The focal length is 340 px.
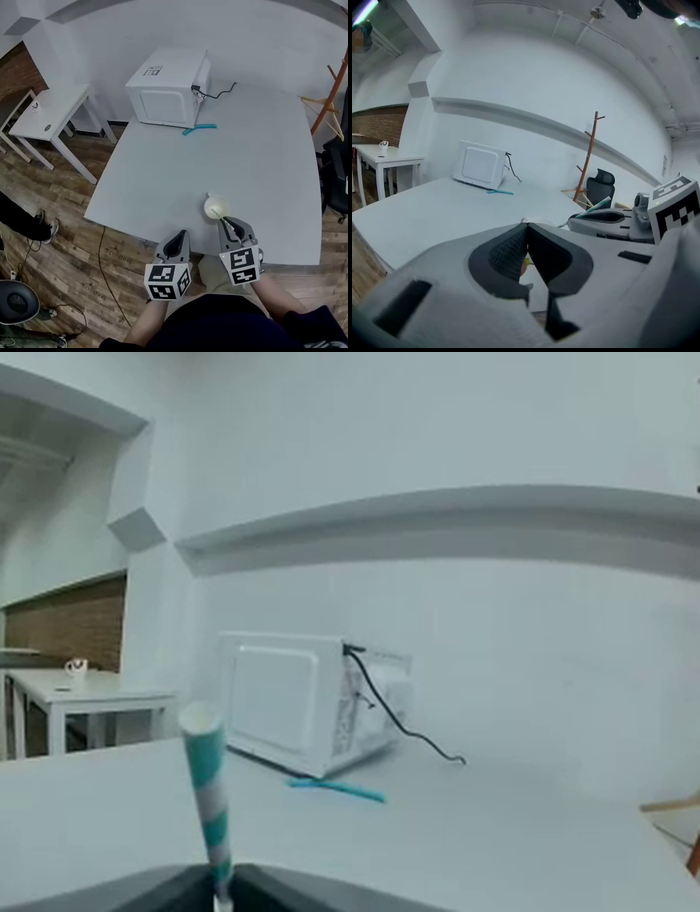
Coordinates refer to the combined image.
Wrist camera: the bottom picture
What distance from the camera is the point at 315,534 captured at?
1.342 meters

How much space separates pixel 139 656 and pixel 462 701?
1.466 meters

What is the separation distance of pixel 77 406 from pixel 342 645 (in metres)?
1.809

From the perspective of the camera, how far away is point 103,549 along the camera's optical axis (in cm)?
196.0

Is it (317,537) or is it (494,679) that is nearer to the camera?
(494,679)

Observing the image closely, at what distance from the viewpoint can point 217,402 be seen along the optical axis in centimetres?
149.9

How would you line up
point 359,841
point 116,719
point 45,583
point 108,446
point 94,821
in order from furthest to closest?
point 45,583 > point 108,446 > point 116,719 > point 359,841 > point 94,821

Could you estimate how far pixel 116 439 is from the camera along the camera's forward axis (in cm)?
208.8

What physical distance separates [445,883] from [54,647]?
3.792 meters

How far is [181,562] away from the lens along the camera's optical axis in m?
1.556

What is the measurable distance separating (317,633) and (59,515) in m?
3.169

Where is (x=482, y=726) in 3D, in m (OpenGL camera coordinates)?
(0.395, -0.255, -1.002)

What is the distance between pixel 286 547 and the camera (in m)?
1.396

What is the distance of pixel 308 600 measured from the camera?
1314 millimetres

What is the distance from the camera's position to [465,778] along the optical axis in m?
0.757

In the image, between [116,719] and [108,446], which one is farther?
[108,446]

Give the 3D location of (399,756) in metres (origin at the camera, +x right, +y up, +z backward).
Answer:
(0.138, -0.305, -0.848)
